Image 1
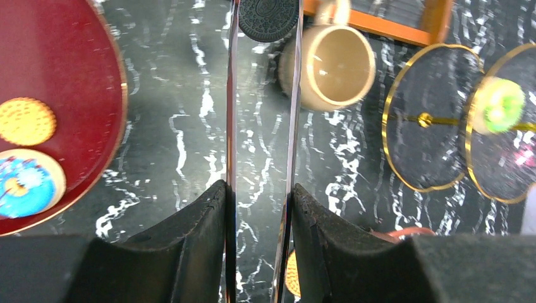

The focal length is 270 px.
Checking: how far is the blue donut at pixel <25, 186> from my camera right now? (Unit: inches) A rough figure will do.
roughly 10 in

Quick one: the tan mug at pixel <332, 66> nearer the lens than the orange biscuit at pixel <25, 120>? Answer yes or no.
no

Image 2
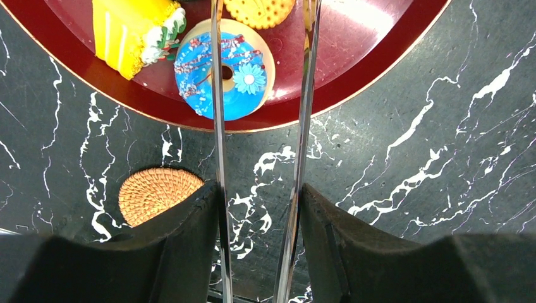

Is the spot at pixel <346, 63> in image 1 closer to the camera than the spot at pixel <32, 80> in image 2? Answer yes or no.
no

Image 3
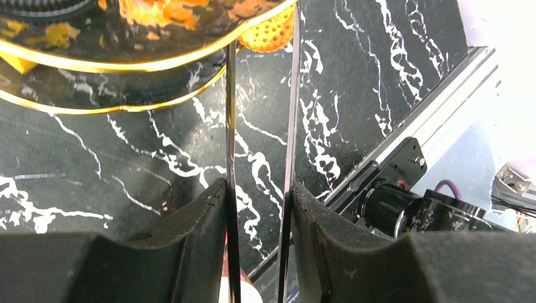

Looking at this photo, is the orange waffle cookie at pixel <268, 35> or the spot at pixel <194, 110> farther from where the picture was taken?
the spot at pixel <194, 110>

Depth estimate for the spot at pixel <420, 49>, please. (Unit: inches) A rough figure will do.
roughly 13 in

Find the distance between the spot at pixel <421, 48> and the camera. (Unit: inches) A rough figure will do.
roughly 13 in

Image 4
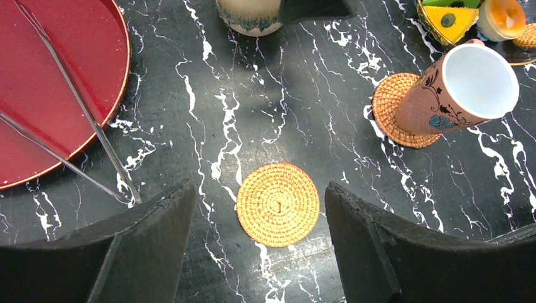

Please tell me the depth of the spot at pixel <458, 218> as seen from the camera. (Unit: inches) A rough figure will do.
roughly 14 in

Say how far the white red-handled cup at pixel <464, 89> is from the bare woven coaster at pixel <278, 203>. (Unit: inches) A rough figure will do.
roughly 9 in

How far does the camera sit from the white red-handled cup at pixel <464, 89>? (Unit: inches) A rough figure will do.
roughly 11 in

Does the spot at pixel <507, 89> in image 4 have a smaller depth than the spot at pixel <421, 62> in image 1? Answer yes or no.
yes

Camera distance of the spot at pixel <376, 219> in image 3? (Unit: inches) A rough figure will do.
roughly 13 in

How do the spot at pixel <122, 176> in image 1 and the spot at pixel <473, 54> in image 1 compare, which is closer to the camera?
the spot at pixel <122, 176> in image 1

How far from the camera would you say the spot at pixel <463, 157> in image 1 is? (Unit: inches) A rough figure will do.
roughly 13 in

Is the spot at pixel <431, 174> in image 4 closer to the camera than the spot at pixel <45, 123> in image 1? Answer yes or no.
no

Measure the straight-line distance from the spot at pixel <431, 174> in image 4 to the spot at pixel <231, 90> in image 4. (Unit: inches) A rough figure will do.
roughly 11 in

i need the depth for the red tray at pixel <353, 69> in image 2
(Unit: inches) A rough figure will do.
roughly 8 in

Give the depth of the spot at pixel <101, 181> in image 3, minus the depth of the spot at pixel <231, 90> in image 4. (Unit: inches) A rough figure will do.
-5 in

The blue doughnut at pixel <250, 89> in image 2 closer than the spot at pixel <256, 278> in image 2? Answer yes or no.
yes

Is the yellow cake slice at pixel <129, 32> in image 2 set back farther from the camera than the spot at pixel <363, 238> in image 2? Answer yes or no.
yes

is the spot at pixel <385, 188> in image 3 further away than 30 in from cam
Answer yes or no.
no

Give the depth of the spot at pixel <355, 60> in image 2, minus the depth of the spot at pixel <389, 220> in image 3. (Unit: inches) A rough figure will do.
-4 in

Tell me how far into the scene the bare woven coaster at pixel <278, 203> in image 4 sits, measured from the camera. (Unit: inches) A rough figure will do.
roughly 13 in

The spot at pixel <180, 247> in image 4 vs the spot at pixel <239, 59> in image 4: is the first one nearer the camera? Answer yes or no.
yes

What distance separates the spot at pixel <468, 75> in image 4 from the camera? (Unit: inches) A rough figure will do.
roughly 11 in

